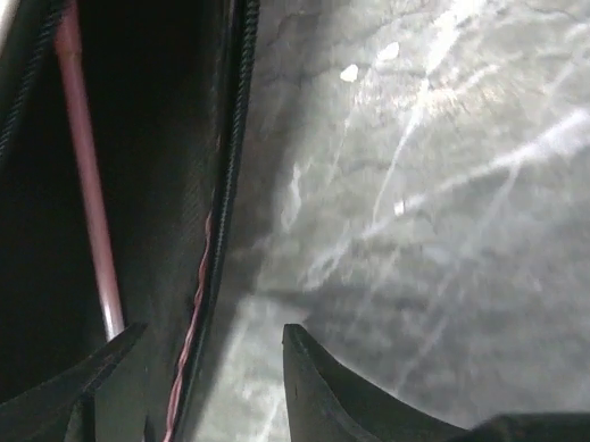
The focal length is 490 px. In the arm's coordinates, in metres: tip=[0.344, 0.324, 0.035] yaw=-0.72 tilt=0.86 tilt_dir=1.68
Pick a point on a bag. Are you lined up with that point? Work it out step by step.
Bag: pixel (2, 409)
Spot straight below the gripper: (258, 310)
Gap right in the image ≈ 0.018 m (measured in the arm's xy plane; from this camera angle, the point appears left of the landing spot)
Gap up in the image ≈ 0.017 m (measured in the arm's xy plane; from this camera angle, the point appears below the landing spot)
Image right, in the arm's axes = (cos(yaw), sin(yaw)) = (cos(-0.72), sin(-0.72)) = (0.752, -0.659)
Image up, in the arm's axes = (-sin(yaw), cos(yaw)) = (0.659, 0.752)
Move = gap right * image right + gap up * image up = 0.018 * (0.752, -0.659) + 0.017 * (0.659, 0.752) = (0.025, 0.001) m
New position = tip + move = (0.344, 0.324) + (0.025, 0.001) = (0.369, 0.325) m
Distance to move = sqrt(0.025^2 + 0.001^2) = 0.025 m
Lined up (within 0.02 m)? 0.025 >= 0.02, so no
